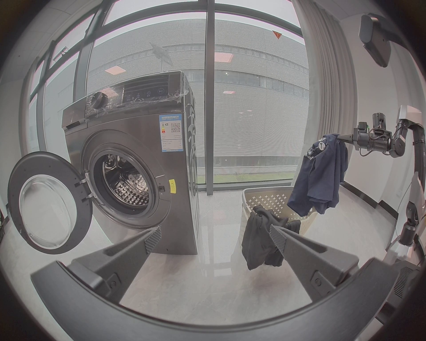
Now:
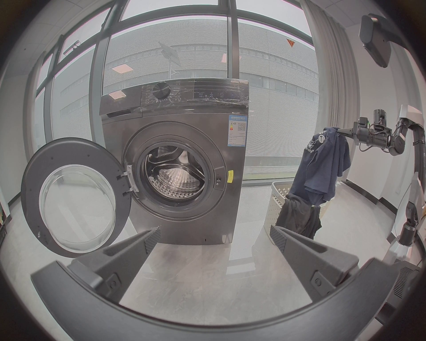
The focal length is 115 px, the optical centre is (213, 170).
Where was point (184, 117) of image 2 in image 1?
[117, 124]
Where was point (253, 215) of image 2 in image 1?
[229, 223]
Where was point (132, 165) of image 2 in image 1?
[88, 173]
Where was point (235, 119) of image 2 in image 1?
[166, 119]
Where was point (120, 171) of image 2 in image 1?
[78, 178]
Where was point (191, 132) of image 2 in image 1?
[126, 139]
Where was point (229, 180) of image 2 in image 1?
[172, 190]
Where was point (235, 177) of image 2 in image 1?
[177, 187]
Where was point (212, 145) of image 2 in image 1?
[147, 151]
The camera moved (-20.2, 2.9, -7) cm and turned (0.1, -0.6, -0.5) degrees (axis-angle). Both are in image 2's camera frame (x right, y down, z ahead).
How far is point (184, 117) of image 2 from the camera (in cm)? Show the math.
In image 1: (117, 124)
Lens distortion: too large to triangulate
Estimated depth ≈ 35.8 cm
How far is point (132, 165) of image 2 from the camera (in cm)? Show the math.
In image 1: (88, 173)
Lens distortion: too large to triangulate
Estimated depth ≈ 42.3 cm
